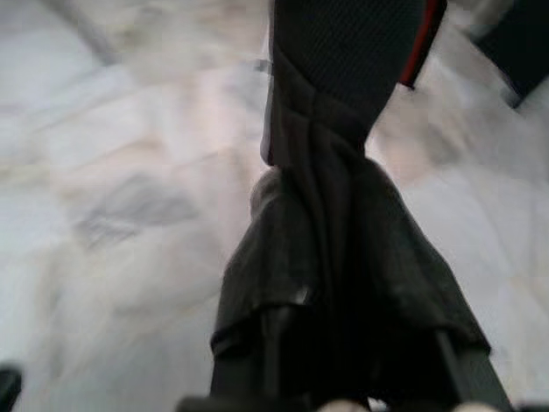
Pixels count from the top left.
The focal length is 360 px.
Find the depth of pixel (179, 176). No need to be exact. Spell it out.
Eighty-seven centimetres.
Quick check: how far is pixel (79, 174) from pixel (22, 191)? No need to be exact. Spell it out.
Twelve centimetres.
Depth reading at pixel (539, 311)? No need to be exact. Spell it out.
Eighty-seven centimetres.
What is the depth value of pixel (538, 283)? No need to be exact. Spell it out.
Ninety-one centimetres.
40 centimetres — is pixel (54, 117) closer than that to the camera?
No.
